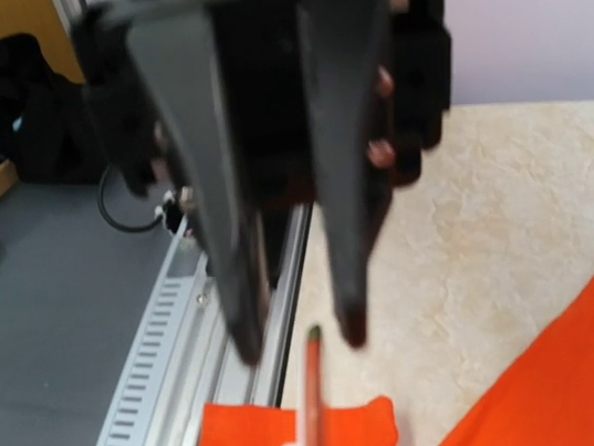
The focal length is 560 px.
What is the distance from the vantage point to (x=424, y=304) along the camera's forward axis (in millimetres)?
450

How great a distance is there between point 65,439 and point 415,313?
0.295 meters

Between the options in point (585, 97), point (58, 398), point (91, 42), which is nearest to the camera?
point (91, 42)

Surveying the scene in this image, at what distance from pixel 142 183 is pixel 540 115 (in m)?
0.558

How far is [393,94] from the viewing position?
15.5cm

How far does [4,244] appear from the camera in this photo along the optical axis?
1.988ft

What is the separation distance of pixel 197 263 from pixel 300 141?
388mm

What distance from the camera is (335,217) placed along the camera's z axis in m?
0.095

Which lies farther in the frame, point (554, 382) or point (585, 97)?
point (585, 97)

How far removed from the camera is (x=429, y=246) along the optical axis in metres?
0.496

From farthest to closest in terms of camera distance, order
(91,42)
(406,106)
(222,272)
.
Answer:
(406,106), (91,42), (222,272)

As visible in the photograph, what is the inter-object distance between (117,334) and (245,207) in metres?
0.421

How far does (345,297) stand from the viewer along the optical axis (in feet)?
0.289

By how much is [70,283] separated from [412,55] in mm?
481

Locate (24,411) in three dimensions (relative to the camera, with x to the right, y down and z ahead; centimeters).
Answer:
(-22.8, 15.8, 43.5)

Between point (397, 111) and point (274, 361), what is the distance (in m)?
0.311

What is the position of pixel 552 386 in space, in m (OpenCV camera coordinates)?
(0.180, 0.116, 0.370)

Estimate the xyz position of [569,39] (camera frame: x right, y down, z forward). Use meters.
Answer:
(0.324, -0.219, 0.613)

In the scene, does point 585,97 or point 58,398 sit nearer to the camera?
point 58,398

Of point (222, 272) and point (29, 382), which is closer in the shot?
point (222, 272)

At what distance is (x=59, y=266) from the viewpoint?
0.562 m

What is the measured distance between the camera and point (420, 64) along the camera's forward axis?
0.149 metres

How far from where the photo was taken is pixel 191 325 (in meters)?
0.473
